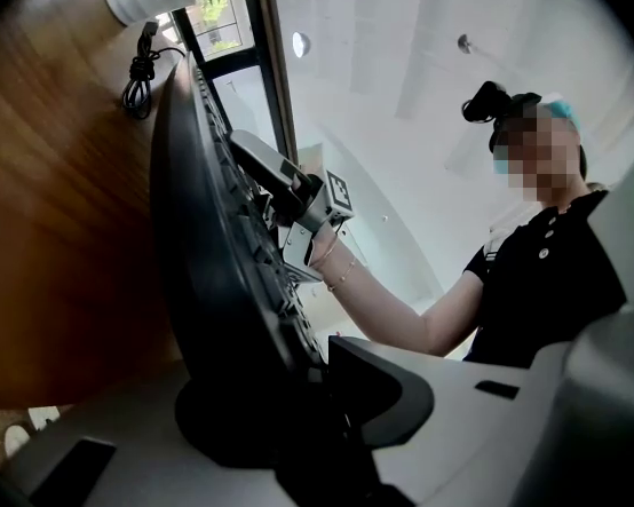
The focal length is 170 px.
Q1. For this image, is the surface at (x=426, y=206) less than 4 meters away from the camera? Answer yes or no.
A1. yes

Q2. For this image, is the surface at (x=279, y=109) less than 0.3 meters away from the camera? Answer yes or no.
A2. no

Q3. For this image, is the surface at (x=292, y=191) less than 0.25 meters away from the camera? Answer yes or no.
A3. yes

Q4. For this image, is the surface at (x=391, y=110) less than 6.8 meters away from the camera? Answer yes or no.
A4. yes

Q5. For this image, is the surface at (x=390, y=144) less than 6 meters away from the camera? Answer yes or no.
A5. yes

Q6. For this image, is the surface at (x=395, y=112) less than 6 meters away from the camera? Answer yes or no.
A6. yes

